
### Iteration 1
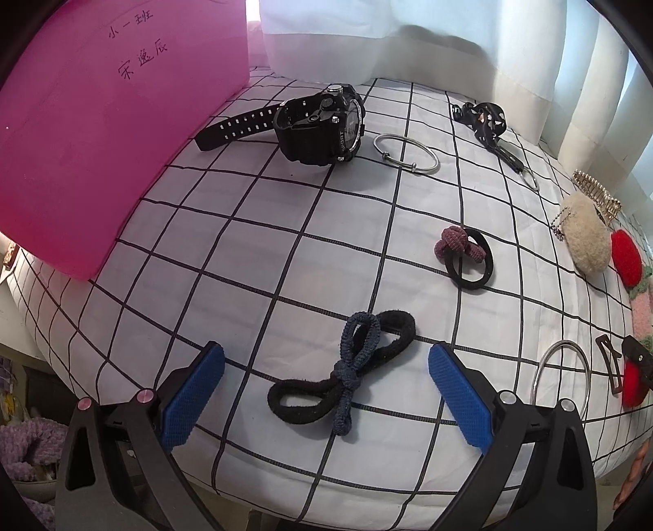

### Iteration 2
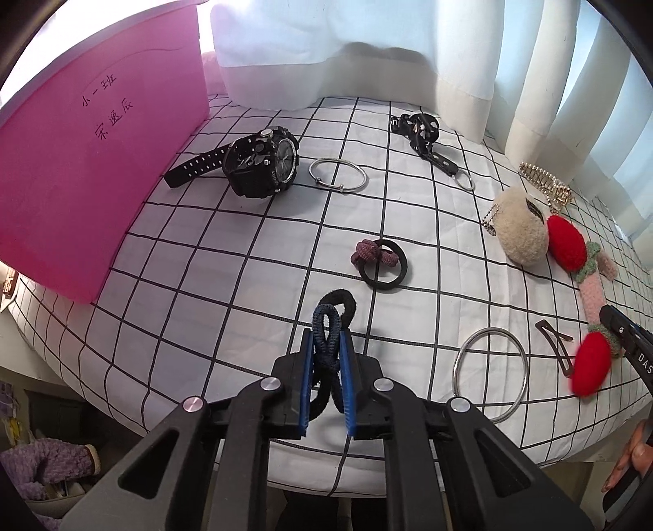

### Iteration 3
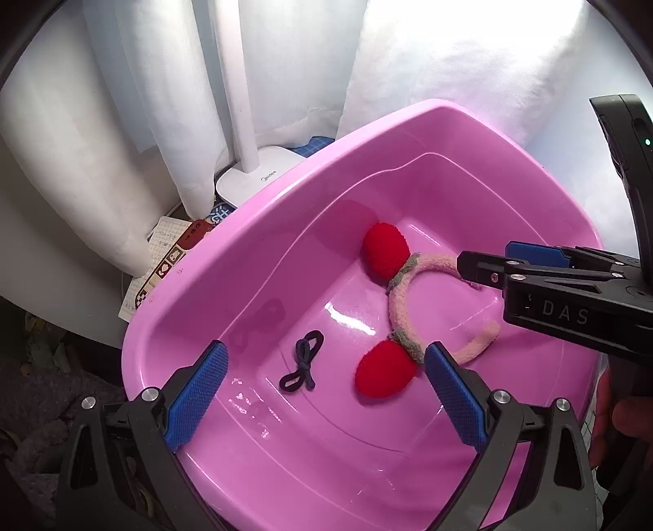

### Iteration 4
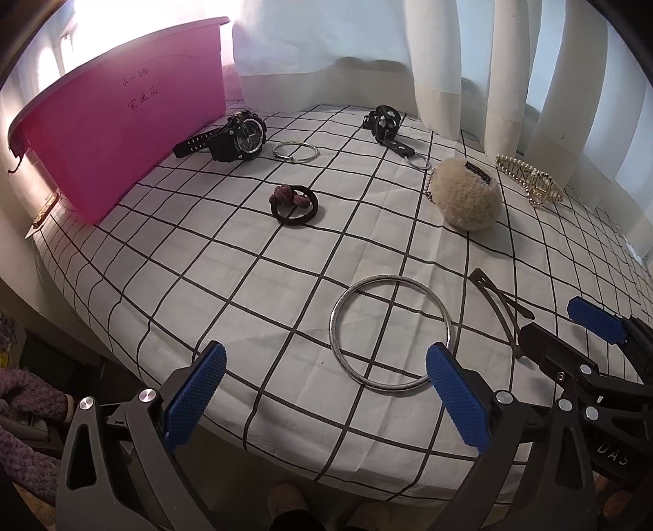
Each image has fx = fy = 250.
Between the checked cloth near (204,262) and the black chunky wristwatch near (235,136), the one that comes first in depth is the checked cloth.
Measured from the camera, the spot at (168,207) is 208 millimeters away.
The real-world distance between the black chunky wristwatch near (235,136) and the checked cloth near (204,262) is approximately 134 millimeters.
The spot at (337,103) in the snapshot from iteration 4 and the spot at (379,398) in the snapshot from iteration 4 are 417 millimeters apart.
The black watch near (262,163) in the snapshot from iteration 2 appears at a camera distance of 165 millimeters.
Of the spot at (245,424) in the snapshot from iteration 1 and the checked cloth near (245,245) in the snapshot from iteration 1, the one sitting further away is the checked cloth near (245,245) in the snapshot from iteration 1.
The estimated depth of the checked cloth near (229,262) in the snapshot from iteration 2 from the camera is 177 millimeters.
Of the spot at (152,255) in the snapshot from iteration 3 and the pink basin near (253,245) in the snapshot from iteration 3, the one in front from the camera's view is the pink basin near (253,245) in the snapshot from iteration 3.
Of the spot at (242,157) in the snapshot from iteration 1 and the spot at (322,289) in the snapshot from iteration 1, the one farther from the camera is the spot at (242,157) in the snapshot from iteration 1.
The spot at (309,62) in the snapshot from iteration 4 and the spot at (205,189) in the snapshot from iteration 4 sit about 249 millimeters from each other.
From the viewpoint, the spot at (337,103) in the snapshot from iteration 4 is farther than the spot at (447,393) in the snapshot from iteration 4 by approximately 265 millimeters.
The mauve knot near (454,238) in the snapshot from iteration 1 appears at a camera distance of 122 millimeters.
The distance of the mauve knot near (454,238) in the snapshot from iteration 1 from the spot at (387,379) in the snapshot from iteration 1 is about 80 millimeters.
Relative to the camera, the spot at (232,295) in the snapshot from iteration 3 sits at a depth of 143 millimeters.
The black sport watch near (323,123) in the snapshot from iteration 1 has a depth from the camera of 126 millimeters.
